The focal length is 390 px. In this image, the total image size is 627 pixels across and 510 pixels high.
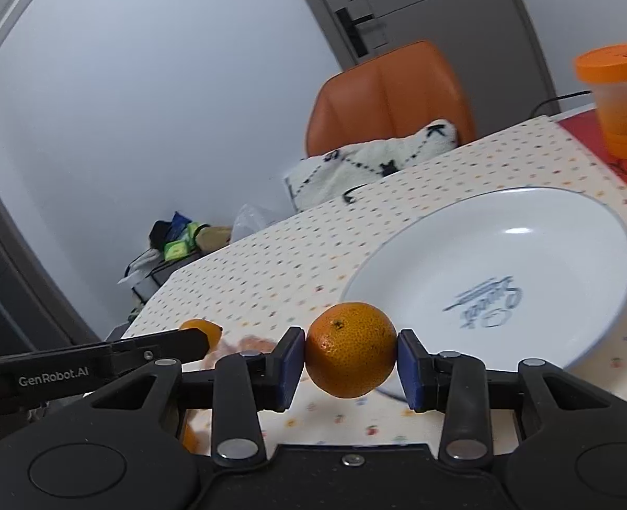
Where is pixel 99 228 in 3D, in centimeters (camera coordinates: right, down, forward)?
(-138.4, -15.7, 224.2)

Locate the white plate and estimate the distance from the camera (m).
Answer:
[541, 232], 0.258 m

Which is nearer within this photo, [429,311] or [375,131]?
[429,311]

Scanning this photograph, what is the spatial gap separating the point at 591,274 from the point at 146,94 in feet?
6.75

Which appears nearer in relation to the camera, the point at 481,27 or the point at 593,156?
the point at 593,156

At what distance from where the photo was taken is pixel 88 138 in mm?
1940

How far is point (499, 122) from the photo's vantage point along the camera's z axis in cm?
155.8

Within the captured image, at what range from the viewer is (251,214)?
1768 millimetres

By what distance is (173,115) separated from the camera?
180.2cm

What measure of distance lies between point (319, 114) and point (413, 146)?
31.5 centimetres

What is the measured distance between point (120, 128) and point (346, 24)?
1307 mm

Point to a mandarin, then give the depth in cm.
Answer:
[351, 350], 12.9 cm

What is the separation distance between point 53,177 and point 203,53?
135.6 centimetres

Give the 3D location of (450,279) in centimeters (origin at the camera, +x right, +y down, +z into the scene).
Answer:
(10.6, 2.0, 29.0)

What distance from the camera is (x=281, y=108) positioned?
1712mm

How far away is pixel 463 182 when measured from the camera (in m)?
0.43

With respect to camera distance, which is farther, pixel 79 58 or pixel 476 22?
pixel 79 58

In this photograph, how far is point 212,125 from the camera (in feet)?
5.92

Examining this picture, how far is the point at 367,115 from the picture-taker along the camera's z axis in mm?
975
